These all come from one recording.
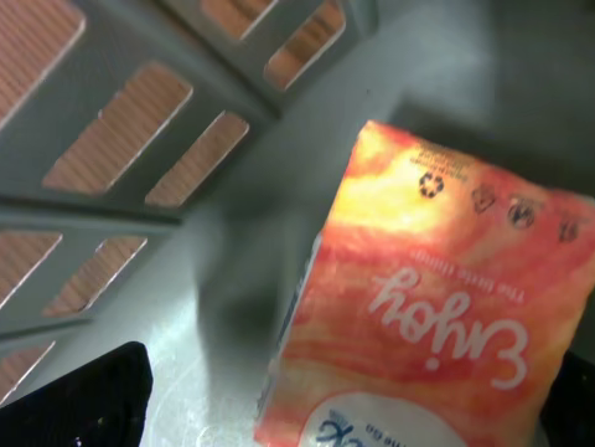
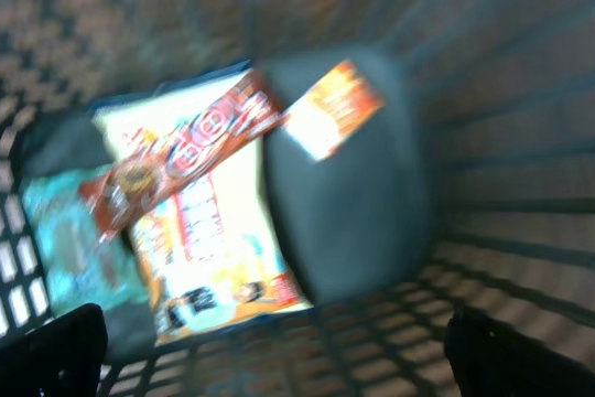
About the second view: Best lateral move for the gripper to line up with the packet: left.
